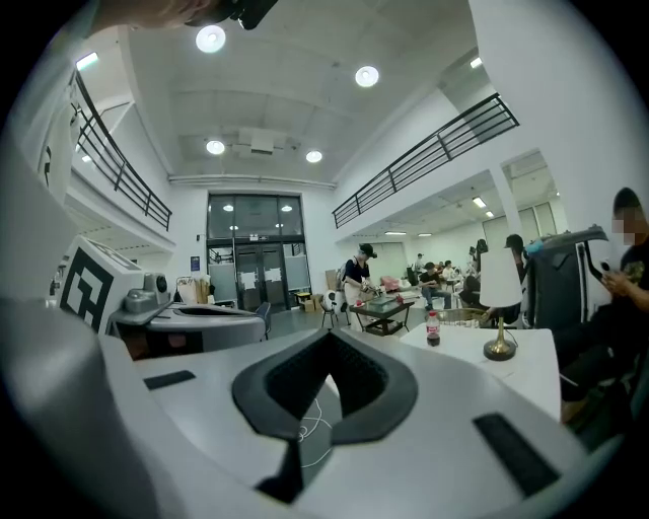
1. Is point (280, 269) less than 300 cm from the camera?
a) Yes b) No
b
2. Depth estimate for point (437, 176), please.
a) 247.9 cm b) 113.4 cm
a
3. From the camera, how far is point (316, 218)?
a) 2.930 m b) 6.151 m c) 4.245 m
b
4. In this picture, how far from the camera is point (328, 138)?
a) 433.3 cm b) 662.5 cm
a
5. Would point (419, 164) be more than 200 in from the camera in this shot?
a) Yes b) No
b
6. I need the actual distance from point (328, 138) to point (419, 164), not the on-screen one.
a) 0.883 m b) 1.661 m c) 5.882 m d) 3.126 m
d
